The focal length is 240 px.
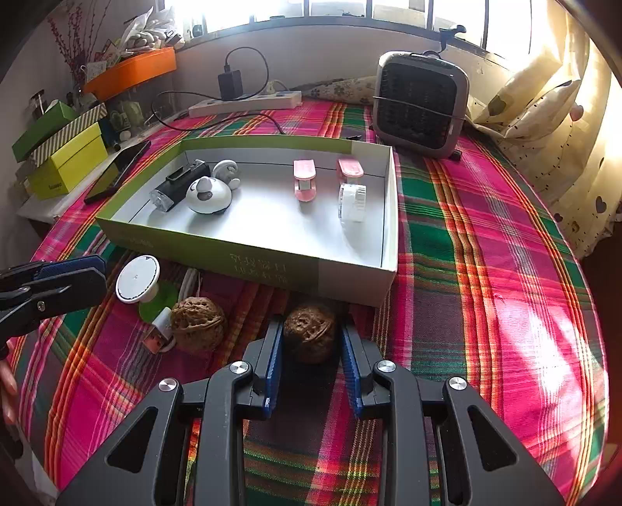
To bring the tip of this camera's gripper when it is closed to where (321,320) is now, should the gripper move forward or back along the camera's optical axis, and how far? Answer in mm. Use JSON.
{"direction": "back", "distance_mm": 23}

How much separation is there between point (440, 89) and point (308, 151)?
17.5cm

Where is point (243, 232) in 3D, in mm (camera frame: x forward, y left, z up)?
(176, 50, 22)

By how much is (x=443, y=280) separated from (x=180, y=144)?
1.000ft

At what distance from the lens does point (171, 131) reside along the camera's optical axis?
1.260 ft

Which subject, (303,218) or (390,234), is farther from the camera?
(303,218)

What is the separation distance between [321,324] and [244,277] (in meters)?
0.063

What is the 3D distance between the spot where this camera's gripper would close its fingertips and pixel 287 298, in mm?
24

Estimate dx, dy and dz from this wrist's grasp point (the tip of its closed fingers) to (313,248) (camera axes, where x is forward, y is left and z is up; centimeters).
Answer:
(3.4, -0.2, 4.6)

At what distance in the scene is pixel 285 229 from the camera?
6.93 inches

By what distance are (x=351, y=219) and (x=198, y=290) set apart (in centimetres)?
11.8

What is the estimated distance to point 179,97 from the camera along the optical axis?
503 millimetres

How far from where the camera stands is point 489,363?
105 millimetres

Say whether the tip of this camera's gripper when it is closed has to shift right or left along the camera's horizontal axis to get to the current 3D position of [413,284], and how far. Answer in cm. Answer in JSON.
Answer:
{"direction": "right", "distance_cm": 6.7}

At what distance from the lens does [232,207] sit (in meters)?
0.195

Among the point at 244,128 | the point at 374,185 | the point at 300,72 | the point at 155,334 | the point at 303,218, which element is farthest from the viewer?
the point at 300,72

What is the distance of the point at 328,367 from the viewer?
11.5 centimetres

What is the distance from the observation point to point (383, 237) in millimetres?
168

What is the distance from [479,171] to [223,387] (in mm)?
368

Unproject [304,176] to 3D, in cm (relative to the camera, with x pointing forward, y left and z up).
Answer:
(17.7, 0.3, 6.5)

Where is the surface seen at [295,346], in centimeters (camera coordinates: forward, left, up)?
(10.4, 0.6, -3.9)

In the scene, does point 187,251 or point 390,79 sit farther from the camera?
point 390,79

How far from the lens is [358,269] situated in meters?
0.112

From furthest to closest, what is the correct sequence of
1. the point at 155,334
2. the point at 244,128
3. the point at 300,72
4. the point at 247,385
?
the point at 300,72
the point at 244,128
the point at 155,334
the point at 247,385

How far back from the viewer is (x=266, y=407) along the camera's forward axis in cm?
6.5

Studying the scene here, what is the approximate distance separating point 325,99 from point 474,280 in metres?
0.487
